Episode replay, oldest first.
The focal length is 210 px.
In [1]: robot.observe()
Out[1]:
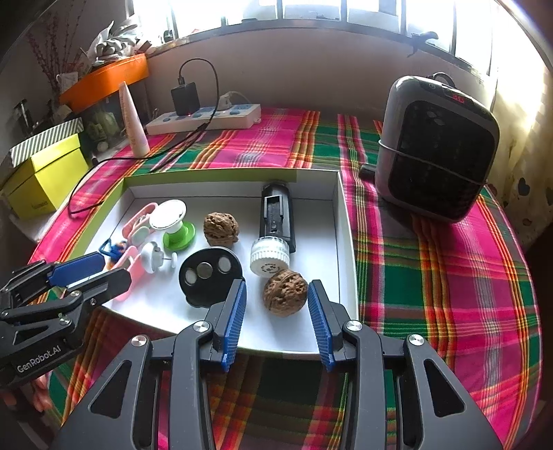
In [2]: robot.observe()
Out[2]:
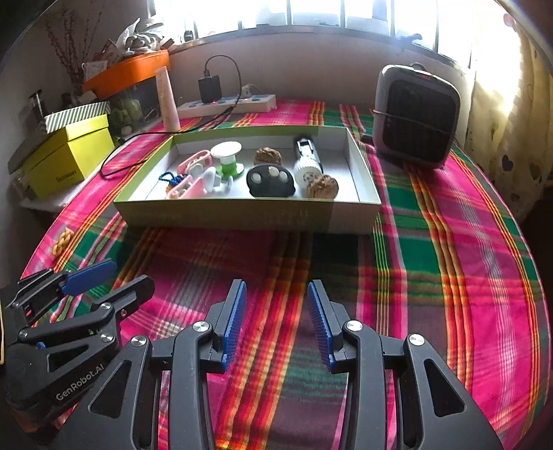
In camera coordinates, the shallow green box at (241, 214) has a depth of 0.162 m.
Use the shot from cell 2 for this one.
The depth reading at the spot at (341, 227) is 0.163 m.
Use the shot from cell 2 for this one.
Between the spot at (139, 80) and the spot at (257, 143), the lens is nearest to the spot at (257, 143).
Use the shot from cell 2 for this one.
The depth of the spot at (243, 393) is 0.096 m.
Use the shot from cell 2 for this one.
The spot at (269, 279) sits 0.147 m from the camera.
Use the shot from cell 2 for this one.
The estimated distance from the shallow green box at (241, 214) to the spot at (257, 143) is 0.143 m.
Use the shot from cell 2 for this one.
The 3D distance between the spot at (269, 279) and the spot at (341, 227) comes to 0.070 m.
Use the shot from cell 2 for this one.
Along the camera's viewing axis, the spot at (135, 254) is 0.167 m out.
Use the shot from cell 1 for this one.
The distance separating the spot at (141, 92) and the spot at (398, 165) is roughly 0.633 m.
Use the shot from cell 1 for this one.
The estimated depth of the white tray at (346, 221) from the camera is 0.144 m.
